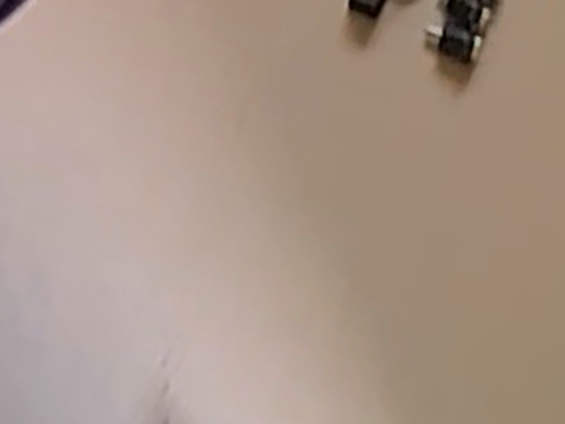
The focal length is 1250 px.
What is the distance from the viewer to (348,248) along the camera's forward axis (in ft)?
1.84

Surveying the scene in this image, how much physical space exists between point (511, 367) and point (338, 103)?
5.56 inches

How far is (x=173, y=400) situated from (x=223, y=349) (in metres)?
0.03

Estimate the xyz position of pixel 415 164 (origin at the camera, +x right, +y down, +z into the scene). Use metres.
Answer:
(0.060, -0.021, 0.563)

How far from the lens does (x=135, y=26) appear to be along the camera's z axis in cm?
57.2

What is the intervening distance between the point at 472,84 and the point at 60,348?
216mm

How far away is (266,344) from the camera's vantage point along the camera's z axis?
1.839 feet

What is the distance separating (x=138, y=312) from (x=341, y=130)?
0.12m

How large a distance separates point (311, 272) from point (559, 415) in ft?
0.41

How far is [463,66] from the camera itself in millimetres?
564

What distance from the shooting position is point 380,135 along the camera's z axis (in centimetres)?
56.5

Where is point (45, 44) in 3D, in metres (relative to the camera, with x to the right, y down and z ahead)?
(-0.105, -0.075, 0.567)

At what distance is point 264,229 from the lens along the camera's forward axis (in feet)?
1.85

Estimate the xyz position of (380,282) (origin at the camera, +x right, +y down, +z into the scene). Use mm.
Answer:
(43, 31, 558)

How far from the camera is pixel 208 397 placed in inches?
22.10

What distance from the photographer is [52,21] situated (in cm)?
56.9

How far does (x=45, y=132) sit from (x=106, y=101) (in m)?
0.03

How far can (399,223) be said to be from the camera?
560 millimetres
